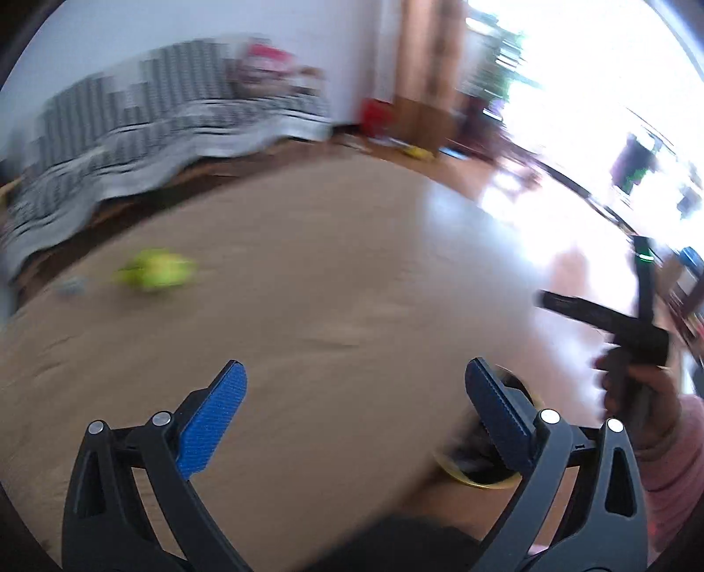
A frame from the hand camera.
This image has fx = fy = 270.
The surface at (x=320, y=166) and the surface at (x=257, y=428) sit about 0.49 meters from each other.
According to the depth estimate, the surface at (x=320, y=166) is 0.52 meters from the camera.
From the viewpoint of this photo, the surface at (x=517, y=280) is 0.34 meters away.
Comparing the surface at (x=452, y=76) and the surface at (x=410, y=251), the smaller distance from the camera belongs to the surface at (x=410, y=251).
